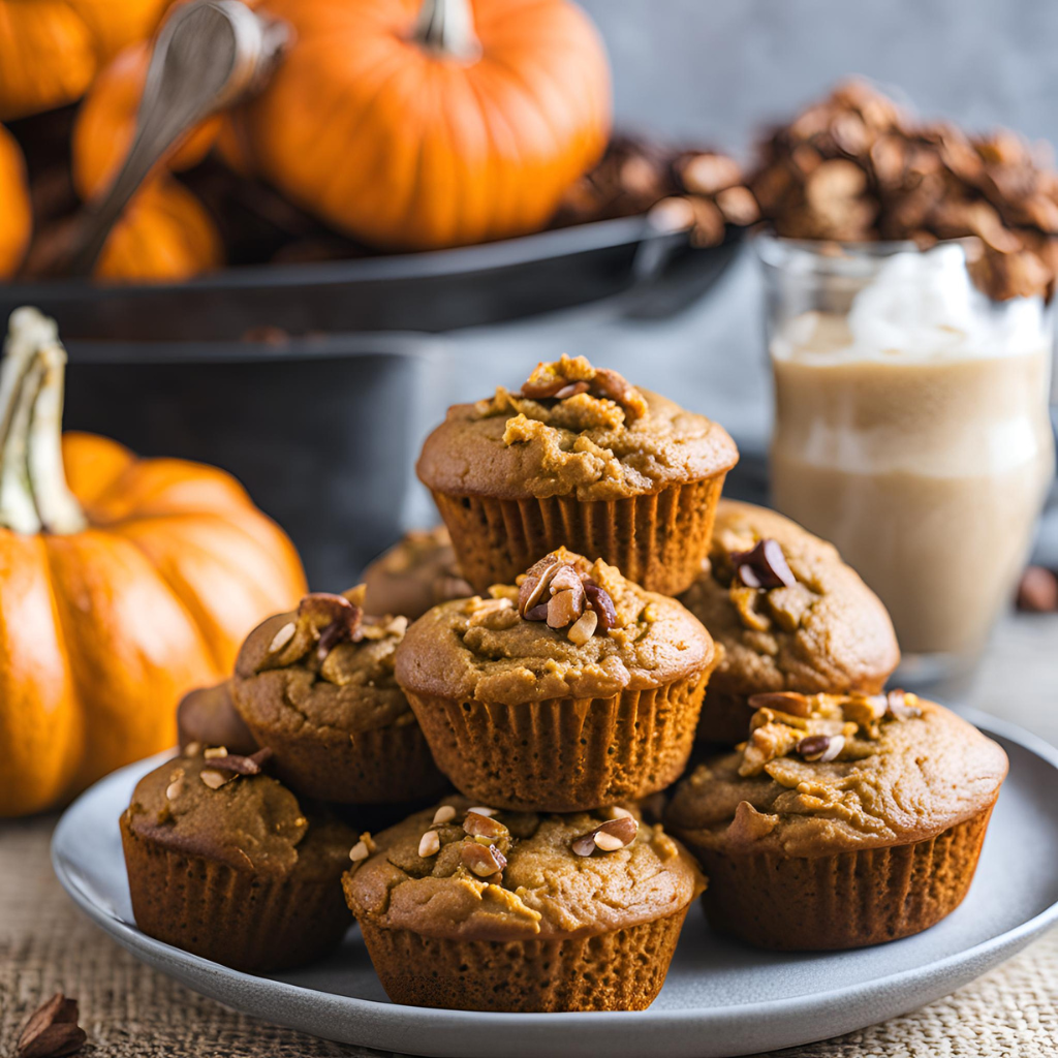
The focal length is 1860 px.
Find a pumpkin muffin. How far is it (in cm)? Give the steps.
Position in the image: (521, 908)
Endpoints: (349, 905), (686, 911)
Size in pixels = √((686 - 349)² + (911 - 905)²) = 337 px
Real size ≈ 6.8 cm
Distance from the camera = focal length · real size / size in pixels = 1860 · 6.8 / 337 = 37.5 cm
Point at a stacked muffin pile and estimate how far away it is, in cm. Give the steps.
Position in the image: (566, 733)
Endpoints: (122, 821), (960, 719)
Size in pixels = √((960 - 122)² + (821 - 719)²) = 844 px
Real size ≈ 18.2 cm
Distance from the camera = focal length · real size / size in pixels = 1860 · 18.2 / 844 = 40.1 cm
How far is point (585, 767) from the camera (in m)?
0.39
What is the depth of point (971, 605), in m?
0.56
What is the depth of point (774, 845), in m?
0.39
